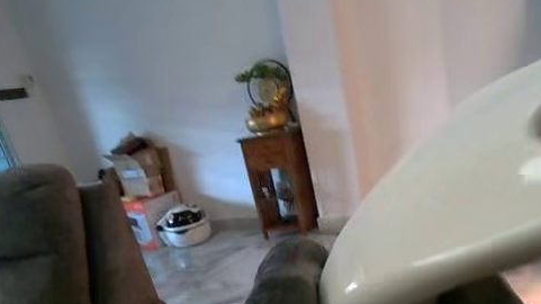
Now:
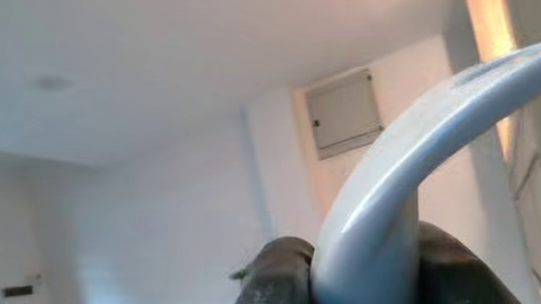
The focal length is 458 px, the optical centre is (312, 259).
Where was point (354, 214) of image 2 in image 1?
moved
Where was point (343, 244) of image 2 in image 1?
moved
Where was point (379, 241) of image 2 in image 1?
moved
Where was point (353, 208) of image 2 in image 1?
moved
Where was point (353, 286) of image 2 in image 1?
moved
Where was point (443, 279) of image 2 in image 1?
on the gripper
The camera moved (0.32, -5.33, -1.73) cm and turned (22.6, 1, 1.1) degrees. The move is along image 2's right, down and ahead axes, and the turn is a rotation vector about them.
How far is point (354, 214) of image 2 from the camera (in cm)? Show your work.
Match in image 1: it moved, so can't triangulate
Depth by eye ≈ 6.8 cm
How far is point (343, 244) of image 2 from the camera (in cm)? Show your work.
Match in image 1: it moved, so can't triangulate
Depth by eye ≈ 6.8 cm
